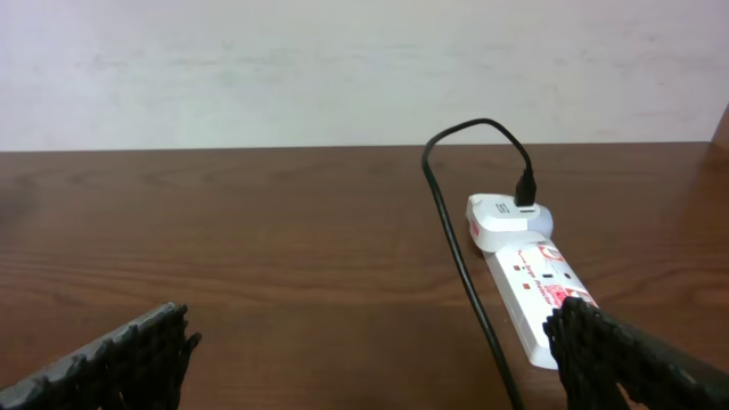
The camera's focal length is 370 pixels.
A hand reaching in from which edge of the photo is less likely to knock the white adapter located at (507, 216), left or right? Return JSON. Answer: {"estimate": "left"}
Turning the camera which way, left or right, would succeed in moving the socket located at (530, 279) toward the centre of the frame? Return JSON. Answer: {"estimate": "right"}
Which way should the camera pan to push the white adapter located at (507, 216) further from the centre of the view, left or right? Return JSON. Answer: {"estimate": "left"}
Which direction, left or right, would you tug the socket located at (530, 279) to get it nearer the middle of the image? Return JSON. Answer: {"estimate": "left"}
